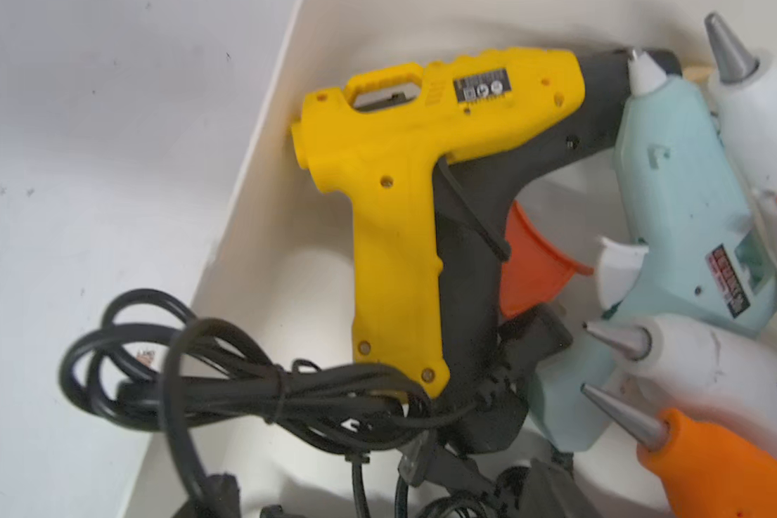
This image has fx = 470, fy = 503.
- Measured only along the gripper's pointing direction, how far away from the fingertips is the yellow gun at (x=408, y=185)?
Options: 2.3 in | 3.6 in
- 3.6 in
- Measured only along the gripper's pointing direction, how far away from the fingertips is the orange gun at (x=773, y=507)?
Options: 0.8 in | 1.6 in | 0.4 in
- 0.8 in
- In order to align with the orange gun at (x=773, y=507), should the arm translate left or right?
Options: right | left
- right
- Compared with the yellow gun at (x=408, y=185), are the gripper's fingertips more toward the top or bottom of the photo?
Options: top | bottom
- bottom
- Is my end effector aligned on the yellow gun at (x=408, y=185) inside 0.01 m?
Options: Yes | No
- No
